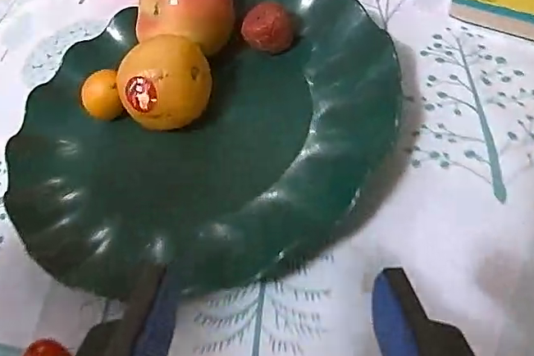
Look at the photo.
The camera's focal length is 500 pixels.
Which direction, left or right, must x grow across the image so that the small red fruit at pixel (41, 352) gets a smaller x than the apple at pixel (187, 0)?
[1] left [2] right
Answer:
[2]
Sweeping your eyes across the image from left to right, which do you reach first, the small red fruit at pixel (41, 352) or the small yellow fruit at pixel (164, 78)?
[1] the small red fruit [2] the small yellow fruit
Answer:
[1]
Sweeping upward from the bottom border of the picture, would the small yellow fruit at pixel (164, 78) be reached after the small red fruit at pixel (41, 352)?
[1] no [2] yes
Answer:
[2]
